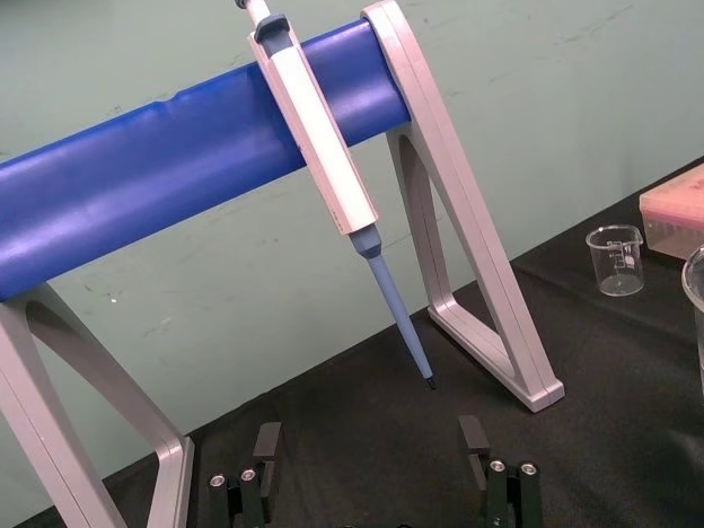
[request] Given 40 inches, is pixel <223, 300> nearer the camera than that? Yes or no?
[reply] yes
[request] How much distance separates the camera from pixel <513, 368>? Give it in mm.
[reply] 276 millimetres
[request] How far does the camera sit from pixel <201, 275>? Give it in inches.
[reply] 25.4 inches
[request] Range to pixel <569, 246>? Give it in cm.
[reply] 41.5 centimetres
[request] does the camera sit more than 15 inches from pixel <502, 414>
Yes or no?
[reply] no
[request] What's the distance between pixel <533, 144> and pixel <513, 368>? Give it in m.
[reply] 0.588 metres
